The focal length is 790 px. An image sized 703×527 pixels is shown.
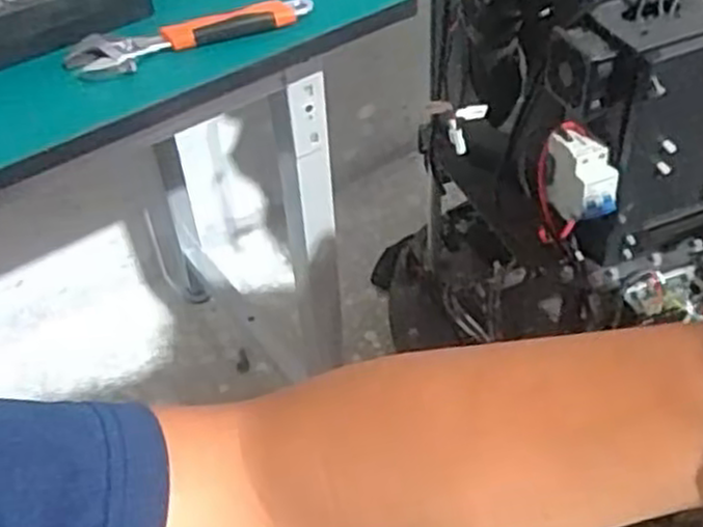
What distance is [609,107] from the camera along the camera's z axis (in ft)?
2.442

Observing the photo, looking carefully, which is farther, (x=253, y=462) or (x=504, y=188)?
(x=504, y=188)

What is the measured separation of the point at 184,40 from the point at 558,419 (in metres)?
0.448

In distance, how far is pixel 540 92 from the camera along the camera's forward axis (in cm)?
79.2

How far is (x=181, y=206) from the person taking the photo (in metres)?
1.266

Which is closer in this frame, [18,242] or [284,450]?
[284,450]

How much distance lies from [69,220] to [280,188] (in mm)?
389

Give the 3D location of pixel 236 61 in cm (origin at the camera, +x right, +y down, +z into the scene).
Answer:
(-8.6, -15.0, 58.0)

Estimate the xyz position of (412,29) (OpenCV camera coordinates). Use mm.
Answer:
(110, -421, 1419)

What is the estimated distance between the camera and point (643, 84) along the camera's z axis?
0.691 m

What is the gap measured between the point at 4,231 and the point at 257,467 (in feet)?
3.523

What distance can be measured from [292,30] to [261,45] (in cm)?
2.8

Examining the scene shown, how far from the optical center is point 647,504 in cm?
24.8

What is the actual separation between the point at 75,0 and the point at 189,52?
96 mm

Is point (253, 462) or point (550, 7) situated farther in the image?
point (550, 7)

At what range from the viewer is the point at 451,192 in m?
1.250

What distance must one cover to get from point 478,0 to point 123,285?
88.6cm

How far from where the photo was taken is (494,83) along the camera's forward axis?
86.9cm

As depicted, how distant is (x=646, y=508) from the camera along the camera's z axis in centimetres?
25.0

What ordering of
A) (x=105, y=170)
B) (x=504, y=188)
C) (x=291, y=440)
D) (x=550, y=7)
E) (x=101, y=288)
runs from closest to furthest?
(x=291, y=440) < (x=550, y=7) < (x=504, y=188) < (x=105, y=170) < (x=101, y=288)

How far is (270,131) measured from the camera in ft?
4.438

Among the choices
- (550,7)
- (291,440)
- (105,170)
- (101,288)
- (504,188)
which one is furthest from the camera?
(101,288)

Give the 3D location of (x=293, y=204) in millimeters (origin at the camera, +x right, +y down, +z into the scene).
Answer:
(-112, -113, 1508)
